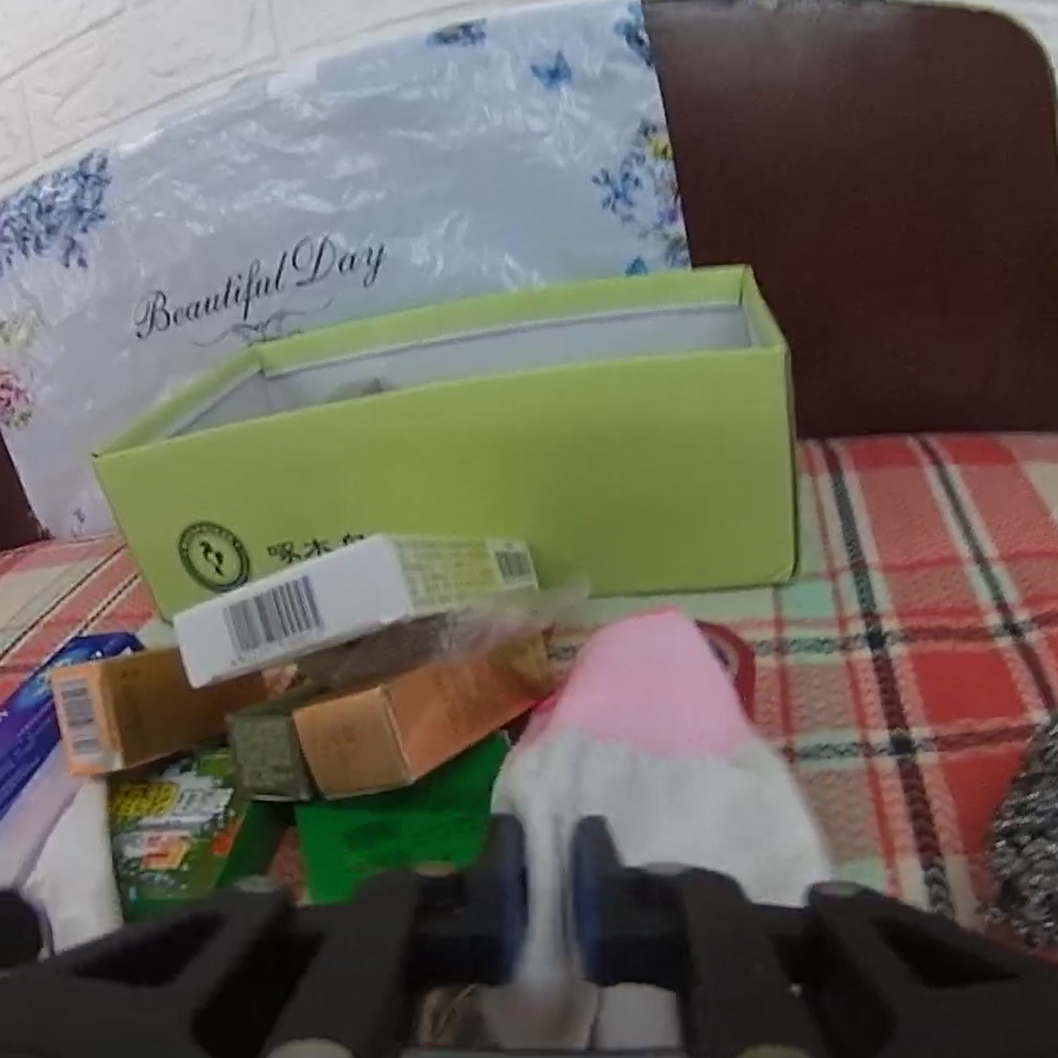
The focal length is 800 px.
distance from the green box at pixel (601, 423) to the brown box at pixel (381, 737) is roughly 0.13 metres
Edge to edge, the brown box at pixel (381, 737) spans 0.02 metres.
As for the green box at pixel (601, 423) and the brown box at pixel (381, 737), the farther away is the green box.
